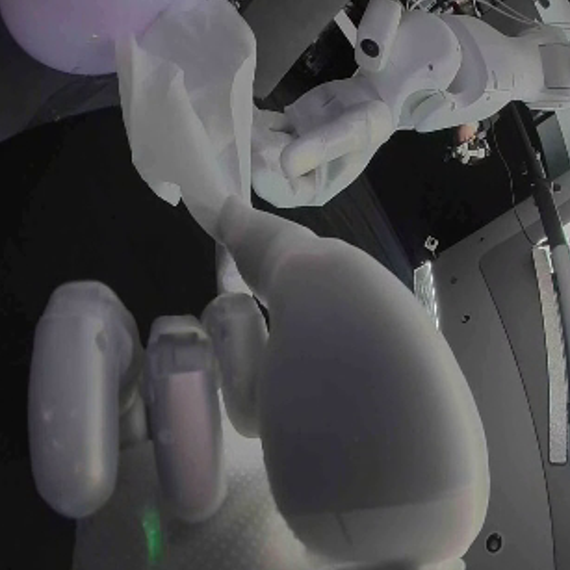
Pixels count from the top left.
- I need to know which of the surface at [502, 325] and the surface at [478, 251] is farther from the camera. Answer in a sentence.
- My answer is the surface at [478, 251].
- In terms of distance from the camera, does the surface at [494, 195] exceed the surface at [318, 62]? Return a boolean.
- False
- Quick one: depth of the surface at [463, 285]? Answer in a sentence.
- It's roughly 188 centimeters from the lens.
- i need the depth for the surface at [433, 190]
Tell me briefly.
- Roughly 228 centimeters.
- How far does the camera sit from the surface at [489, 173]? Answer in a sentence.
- Its depth is about 201 centimeters.
